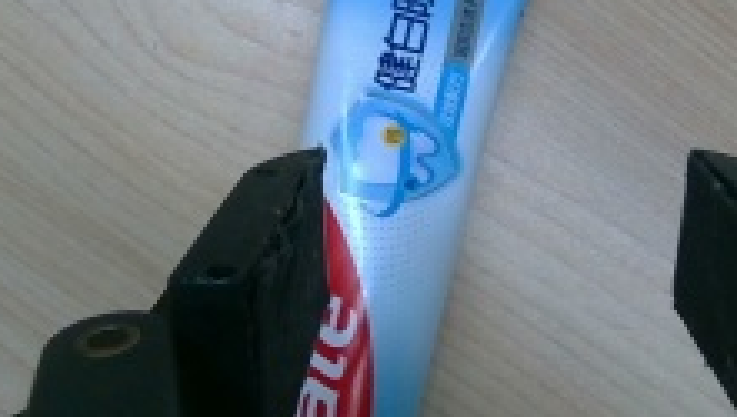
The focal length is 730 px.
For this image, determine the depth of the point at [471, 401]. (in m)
About 0.192m

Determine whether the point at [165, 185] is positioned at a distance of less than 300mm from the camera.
Yes

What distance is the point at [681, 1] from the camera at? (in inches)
About 7.7in

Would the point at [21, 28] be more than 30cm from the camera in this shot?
No

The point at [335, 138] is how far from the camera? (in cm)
About 17.2cm

